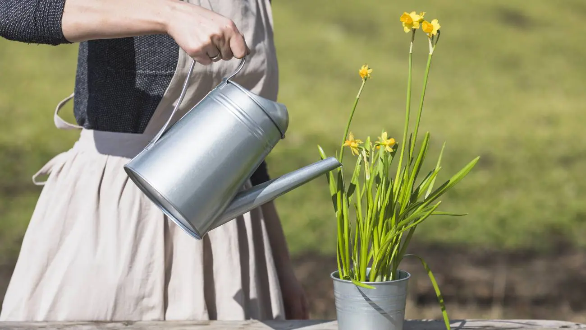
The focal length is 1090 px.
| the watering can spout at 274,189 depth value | 60.1 inches |
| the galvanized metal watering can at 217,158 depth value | 58.2 inches |
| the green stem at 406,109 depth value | 59.4 inches |
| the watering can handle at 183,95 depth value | 60.0 inches |
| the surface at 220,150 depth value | 58.3 inches |
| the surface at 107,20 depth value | 61.4 inches |
